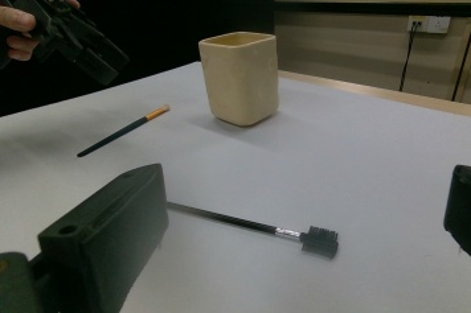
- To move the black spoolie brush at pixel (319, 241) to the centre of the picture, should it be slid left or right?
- left
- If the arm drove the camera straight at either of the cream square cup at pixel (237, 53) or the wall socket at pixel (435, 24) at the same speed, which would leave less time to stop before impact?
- the cream square cup
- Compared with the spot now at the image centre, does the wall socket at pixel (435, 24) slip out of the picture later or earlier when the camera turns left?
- earlier
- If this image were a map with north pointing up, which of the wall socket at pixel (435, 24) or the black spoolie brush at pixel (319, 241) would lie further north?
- the wall socket
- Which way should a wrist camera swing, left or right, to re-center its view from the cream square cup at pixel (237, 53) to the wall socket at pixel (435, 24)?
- right
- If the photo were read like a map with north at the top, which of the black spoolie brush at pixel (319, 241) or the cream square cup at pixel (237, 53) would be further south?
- the black spoolie brush
